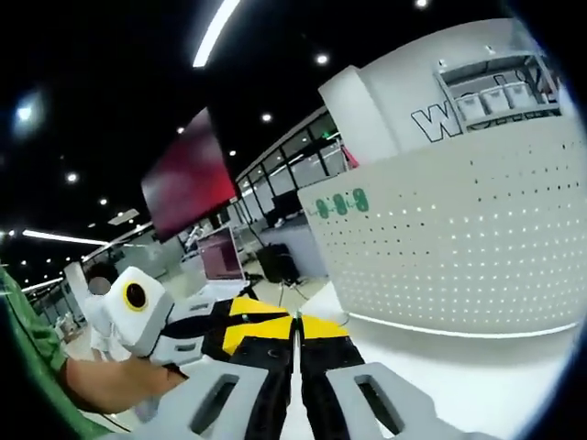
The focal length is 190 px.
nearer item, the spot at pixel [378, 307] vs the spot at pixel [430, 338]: the spot at pixel [430, 338]
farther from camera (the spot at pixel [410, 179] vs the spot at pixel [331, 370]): the spot at pixel [410, 179]
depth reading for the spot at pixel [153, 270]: 489.9 centimetres
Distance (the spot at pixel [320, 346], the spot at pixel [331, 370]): 1.8 centimetres
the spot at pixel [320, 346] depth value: 7.1 centimetres
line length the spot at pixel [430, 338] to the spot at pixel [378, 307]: 15.5 centimetres
